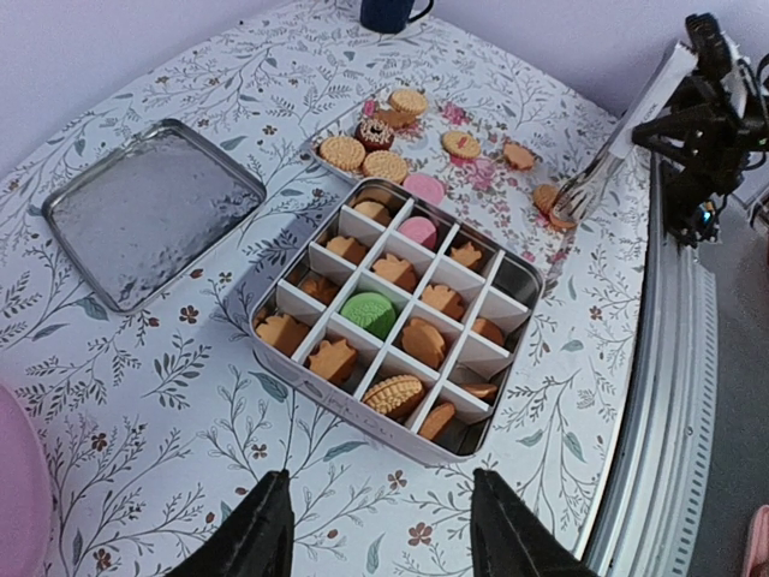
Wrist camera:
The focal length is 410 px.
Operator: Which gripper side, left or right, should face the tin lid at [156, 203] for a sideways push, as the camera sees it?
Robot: left
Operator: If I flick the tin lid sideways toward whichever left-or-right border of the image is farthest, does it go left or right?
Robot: right
